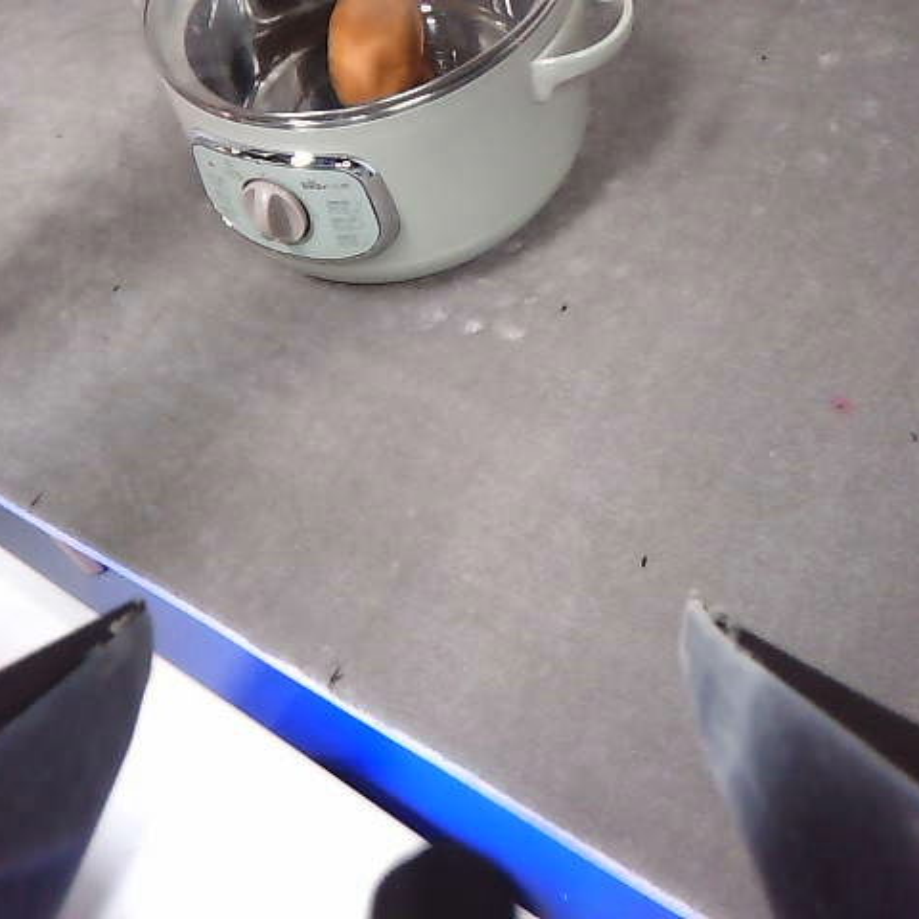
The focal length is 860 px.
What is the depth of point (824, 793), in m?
0.098
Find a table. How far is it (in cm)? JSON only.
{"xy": [724, 383], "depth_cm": 46.1}
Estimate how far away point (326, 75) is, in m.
0.570
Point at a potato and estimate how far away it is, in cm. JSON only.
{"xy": [376, 46], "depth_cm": 49.5}
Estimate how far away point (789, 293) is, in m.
0.481
